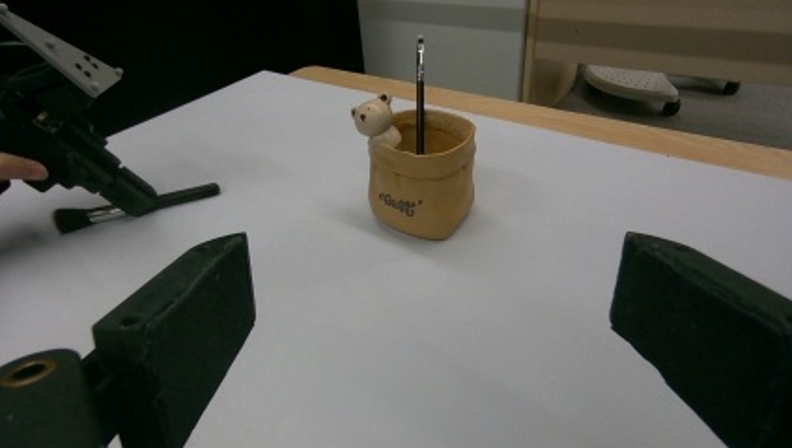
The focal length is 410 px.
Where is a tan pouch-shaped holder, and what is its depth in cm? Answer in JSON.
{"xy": [423, 176], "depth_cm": 27.7}
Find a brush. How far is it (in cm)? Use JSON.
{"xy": [176, 195], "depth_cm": 39.0}
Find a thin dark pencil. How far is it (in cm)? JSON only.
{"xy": [419, 84], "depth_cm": 31.3}
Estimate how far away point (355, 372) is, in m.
0.234
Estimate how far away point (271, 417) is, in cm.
21.9
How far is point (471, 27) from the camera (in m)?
1.464
